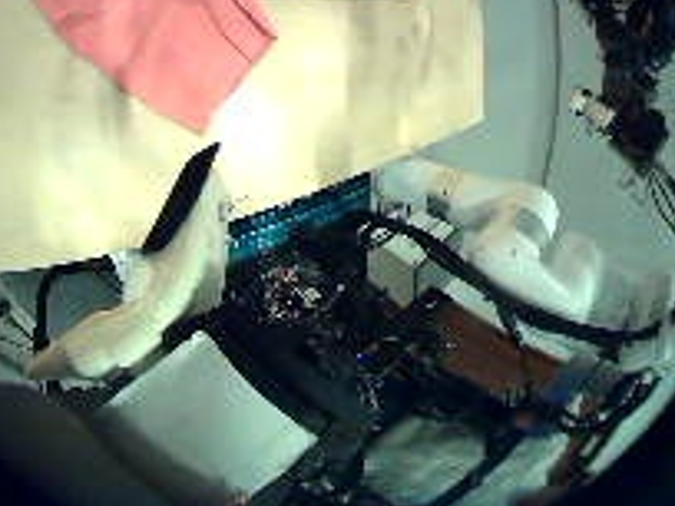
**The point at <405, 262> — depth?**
124.5 centimetres

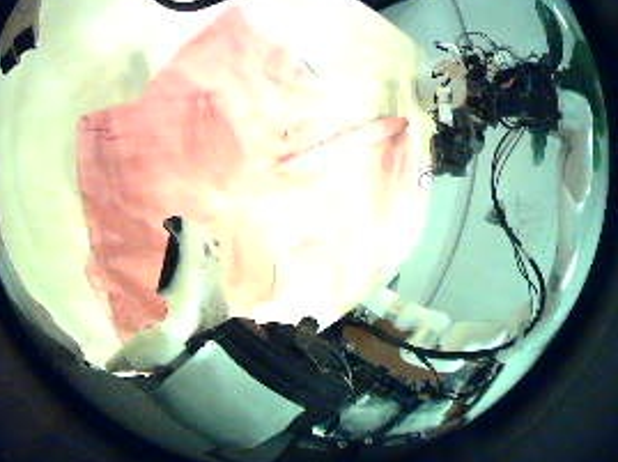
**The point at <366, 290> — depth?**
54.8 centimetres

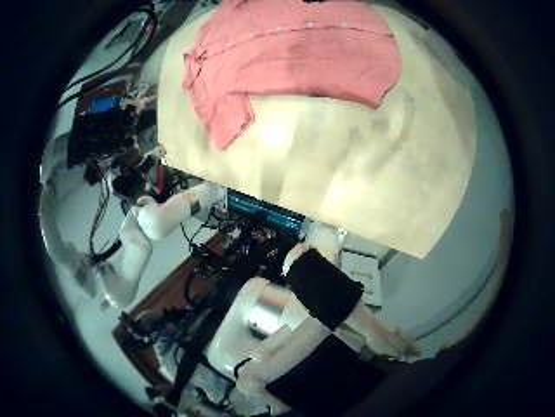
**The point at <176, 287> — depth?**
109.0 centimetres

